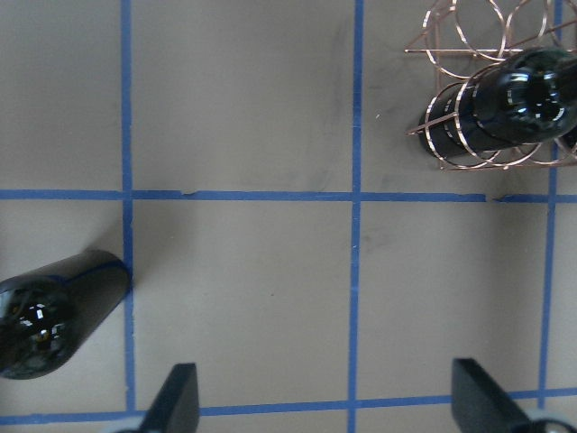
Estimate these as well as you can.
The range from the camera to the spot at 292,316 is 0.465 metres.
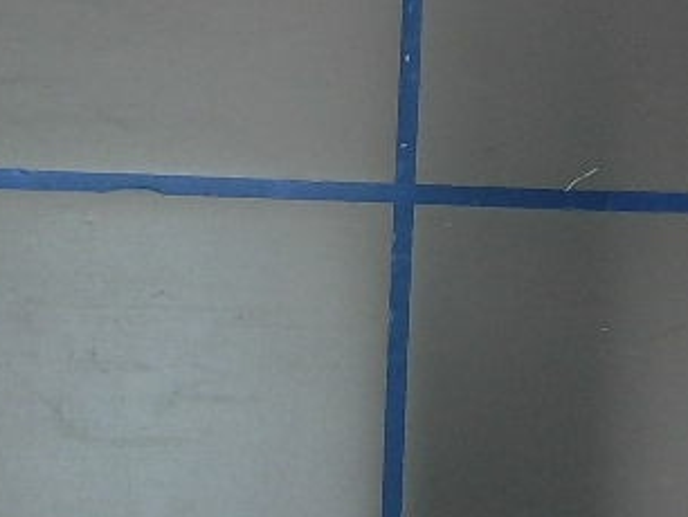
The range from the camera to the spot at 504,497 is 0.529 metres.
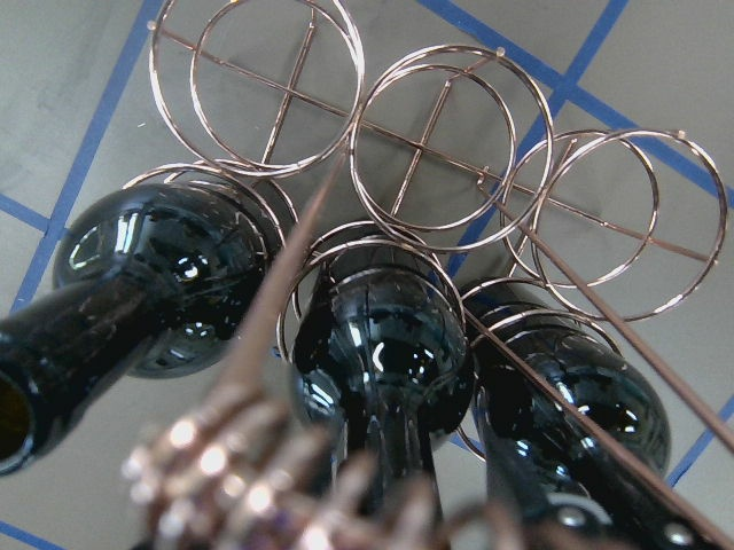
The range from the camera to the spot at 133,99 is 0.324 metres.
